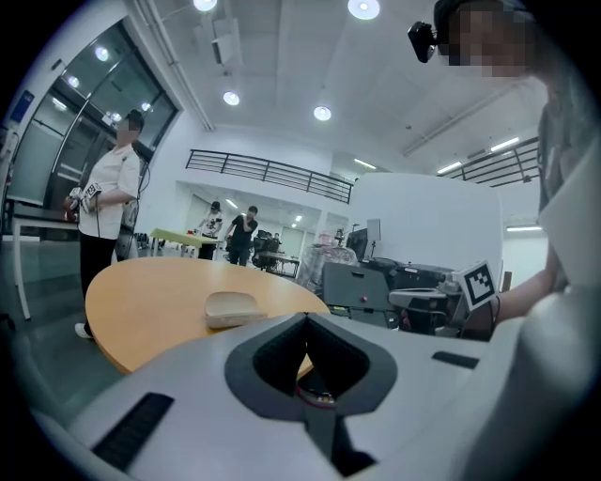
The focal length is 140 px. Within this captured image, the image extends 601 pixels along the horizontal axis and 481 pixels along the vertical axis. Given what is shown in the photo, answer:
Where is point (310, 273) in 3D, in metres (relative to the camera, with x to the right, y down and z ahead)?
(0.085, 0.345, 1.481)

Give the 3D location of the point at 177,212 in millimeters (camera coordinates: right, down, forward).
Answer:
(-4795, -1109, 4389)

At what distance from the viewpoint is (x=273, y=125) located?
4.349 m

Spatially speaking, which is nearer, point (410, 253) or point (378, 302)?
point (378, 302)

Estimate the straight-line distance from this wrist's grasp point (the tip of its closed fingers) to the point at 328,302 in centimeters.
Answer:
73.4

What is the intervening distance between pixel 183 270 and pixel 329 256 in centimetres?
124.1

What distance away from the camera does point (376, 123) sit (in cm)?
370.8

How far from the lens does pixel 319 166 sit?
4719mm

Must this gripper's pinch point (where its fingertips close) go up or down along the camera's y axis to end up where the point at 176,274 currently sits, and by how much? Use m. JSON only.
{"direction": "down", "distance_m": 0.101}

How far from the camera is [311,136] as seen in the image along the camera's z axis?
4.665 metres

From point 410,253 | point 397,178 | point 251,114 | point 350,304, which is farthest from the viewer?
point 251,114

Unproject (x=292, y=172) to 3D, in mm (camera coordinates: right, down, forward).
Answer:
(-331, -2335, 4499)

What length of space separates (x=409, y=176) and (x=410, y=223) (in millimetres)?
979

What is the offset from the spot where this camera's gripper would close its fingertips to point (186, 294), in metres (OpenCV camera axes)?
(-0.419, 0.135, 0.294)

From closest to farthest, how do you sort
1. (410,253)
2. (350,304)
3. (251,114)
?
(350,304) < (410,253) < (251,114)

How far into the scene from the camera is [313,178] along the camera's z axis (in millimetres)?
4557

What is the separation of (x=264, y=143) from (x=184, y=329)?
232.70 inches

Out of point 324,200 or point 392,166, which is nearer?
point 324,200

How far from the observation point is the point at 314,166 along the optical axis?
4.686 meters

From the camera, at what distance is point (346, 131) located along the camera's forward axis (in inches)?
169.57

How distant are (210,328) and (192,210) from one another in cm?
691.0

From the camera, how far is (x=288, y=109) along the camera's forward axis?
3.762 meters

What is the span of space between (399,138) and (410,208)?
4.123m

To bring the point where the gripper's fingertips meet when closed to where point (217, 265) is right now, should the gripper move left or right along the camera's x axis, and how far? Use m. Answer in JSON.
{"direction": "left", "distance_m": 0.604}

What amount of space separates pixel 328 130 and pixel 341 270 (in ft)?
17.978

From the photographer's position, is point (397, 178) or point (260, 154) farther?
point (260, 154)

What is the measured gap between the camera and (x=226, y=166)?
433.1cm
